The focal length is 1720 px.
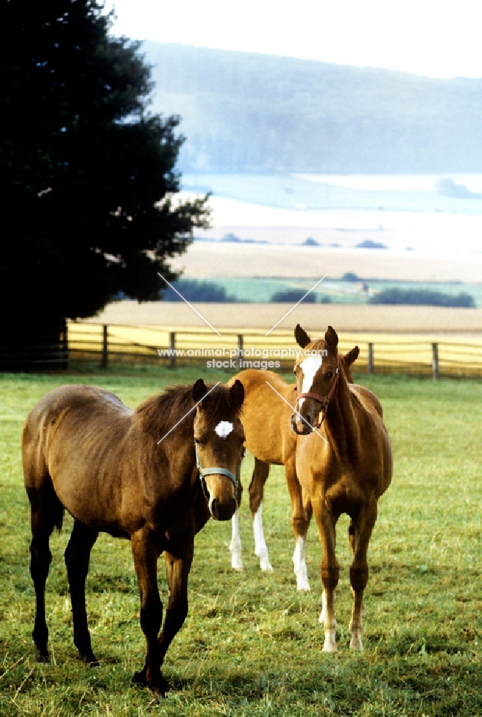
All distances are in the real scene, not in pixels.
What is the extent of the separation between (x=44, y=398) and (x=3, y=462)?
46.8ft

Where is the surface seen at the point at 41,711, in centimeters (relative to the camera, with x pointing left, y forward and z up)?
(104, 895, -184)

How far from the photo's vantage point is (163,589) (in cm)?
1381

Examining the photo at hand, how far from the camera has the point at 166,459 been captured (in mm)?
9094

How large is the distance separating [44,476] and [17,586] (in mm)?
3363

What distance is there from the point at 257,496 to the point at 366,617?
3.48m

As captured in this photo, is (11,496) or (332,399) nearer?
(332,399)

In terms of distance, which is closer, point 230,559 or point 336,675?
point 336,675

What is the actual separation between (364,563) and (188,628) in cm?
131

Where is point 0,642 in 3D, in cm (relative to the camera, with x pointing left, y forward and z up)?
(156, 1109, -183)

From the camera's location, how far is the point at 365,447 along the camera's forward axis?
11.5 metres

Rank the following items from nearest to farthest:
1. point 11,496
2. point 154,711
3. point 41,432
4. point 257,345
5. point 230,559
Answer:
point 154,711 < point 41,432 < point 230,559 < point 11,496 < point 257,345

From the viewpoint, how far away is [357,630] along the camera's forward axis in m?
11.3

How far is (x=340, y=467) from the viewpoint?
1125 cm

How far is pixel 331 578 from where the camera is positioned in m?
11.5

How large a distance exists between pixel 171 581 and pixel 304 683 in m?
1.13

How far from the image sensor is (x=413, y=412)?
37437 millimetres

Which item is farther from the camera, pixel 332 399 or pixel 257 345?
pixel 257 345

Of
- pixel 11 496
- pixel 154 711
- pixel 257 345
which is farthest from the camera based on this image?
pixel 257 345

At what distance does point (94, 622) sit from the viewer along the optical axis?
475 inches

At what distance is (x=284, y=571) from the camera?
49.3ft

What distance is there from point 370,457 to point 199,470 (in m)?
3.07

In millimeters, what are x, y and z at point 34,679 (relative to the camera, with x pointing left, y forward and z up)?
(1191, 9906, -1851)
